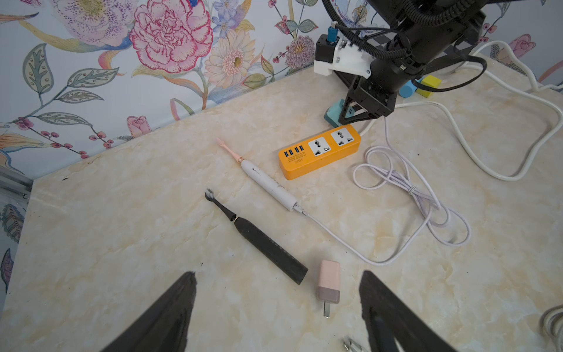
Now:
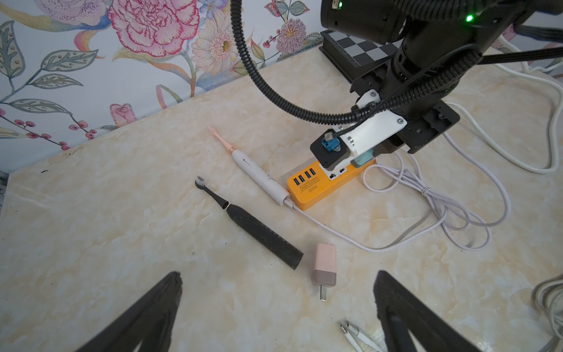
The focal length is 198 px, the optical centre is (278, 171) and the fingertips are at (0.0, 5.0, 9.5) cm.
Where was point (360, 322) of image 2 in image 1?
[363, 340]
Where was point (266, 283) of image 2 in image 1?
[270, 297]
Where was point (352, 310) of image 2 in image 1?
[355, 328]
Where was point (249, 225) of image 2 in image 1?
[255, 239]
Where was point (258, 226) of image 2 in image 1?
[264, 240]
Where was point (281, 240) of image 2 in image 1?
[287, 254]
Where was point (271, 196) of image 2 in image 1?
[280, 202]
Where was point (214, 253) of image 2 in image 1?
[222, 264]
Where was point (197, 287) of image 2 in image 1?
[204, 297]
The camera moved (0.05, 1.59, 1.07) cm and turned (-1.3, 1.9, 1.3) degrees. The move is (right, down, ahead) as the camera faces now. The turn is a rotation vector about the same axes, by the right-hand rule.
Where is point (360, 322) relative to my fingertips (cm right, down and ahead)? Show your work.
Same point in image 1: (363, 340)
Lens distortion: small
Without the rotation = (363, 340) rotated by (1.3, -1.9, -1.3) degrees = (357, 328)
Shift in y = 328 - 322 = 6 px, too small to triangulate
Depth by eye ~ 25.0 cm
Right of the camera ~ 10.4 cm
Down from the camera ~ 17.8 cm
From the fingertips = (right, down, depth) - fingertips = (10.4, 17.8, 25.0) - (0.0, 5.0, 9.5) = (10.4, 12.8, 15.5) cm
Would closing now pinch that exact spot? no
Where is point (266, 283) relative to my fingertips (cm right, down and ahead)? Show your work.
Same point in image 1: (270, 297)
Lens distortion: small
Without the rotation = (270, 297) rotated by (1.3, -1.9, -1.3) degrees = (266, 291)
Shift in y = 291 - 283 = 8 px, too small to triangulate
Depth by eye ~ 27.7 cm
Right of the camera ~ -1.8 cm
Down from the camera ~ 14.7 cm
From the fingertips = (right, down, depth) - fingertips = (-1.8, 14.7, 27.7) - (0.0, 5.0, 9.5) = (-1.8, 9.7, 18.2) cm
Would closing now pinch that exact spot? no
